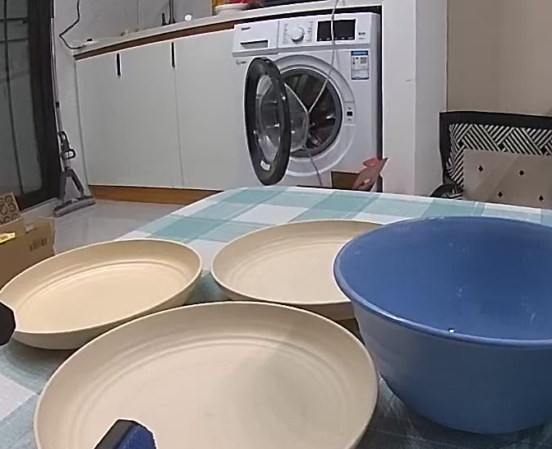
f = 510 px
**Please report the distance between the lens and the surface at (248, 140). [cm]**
208.2 centimetres

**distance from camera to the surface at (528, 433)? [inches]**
9.1 inches

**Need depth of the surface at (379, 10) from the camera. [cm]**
176.9 centimetres

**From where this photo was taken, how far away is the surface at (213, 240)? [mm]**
591 millimetres

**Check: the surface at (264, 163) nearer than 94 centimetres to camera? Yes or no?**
no

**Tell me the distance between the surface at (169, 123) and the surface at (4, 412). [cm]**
227.8 centimetres

